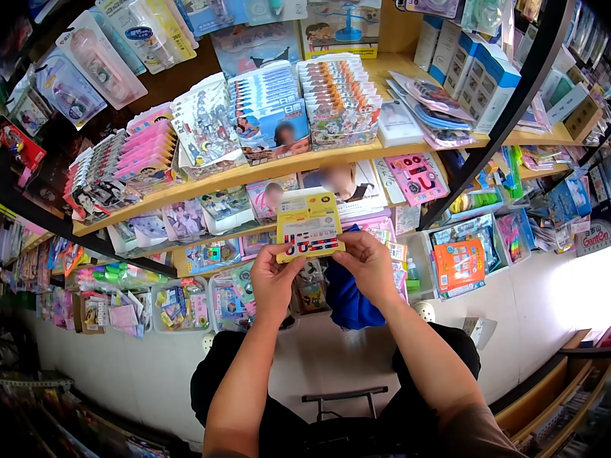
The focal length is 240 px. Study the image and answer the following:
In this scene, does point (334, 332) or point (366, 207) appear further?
point (334, 332)

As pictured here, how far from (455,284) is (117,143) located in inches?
37.57

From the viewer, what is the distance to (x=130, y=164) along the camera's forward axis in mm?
253

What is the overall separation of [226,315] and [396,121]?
74.8cm

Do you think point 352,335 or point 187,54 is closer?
point 187,54

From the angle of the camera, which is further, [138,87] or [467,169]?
[467,169]

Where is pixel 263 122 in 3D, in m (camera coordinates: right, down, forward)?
(-0.049, -0.123, 0.250)

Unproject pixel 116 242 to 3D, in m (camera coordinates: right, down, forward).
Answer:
(-0.526, 0.037, 0.496)

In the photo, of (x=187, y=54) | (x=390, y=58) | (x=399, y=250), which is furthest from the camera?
(x=399, y=250)

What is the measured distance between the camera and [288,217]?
0.41 m

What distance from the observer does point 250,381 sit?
0.902 feet

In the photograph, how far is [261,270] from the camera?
335 mm

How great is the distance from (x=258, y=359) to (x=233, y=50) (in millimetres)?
478

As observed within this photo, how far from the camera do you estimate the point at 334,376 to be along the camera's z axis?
716mm

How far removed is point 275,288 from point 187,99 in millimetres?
311

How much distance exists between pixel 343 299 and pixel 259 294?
0.813ft

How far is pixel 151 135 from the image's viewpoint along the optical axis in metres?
0.26

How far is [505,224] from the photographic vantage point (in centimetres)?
67.9

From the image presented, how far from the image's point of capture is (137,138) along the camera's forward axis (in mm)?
262

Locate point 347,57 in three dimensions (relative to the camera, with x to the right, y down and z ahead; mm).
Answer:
(59, -241, 263)

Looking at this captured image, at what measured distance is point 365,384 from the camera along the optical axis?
0.71 m

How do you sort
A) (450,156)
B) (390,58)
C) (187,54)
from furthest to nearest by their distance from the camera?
(450,156), (390,58), (187,54)

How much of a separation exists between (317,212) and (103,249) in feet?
1.96
